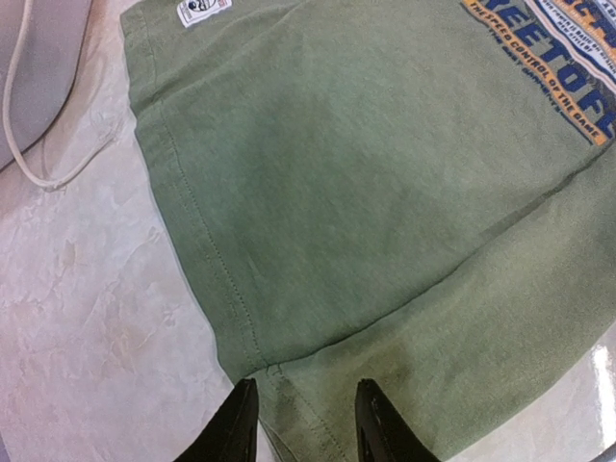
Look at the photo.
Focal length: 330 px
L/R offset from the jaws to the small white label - 9 cm to the left.
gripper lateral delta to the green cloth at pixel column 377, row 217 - 3 cm to the right.
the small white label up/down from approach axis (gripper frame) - 15 cm up.
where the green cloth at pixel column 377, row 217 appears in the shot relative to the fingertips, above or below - Above.
